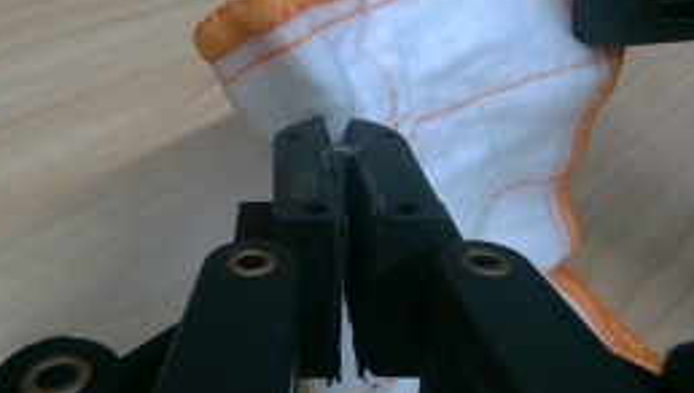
Question: What distance separates point (162, 187) from the cloth at (464, 84)?
A. 20 cm
B. 4 cm
C. 12 cm
D. 7 cm
Answer: C. 12 cm

Question: depth from camera for the cloth at (464, 84)
A. 9 cm
B. 23 cm
C. 6 cm
D. 15 cm
Answer: D. 15 cm

Question: Quick one: point (100, 286) nearer the lens than point (141, 84)?
A. No
B. Yes
Answer: B. Yes

Question: Is it the case that point (22, 219) lies farther from the camera than point (380, 321)?
A. No
B. Yes
Answer: B. Yes

Question: Identify whichever of point (79, 133) and point (141, 44) lies farther from the camera.
A. point (79, 133)
B. point (141, 44)
Answer: B. point (141, 44)

Question: what's the real distance point (141, 84) to point (22, 219)
A. 5 cm
B. 3 cm
C. 2 cm
D. 8 cm
Answer: D. 8 cm

Question: Tell me the distance from the viewpoint to point (162, 187).
A. 21 cm
B. 30 cm
Answer: A. 21 cm

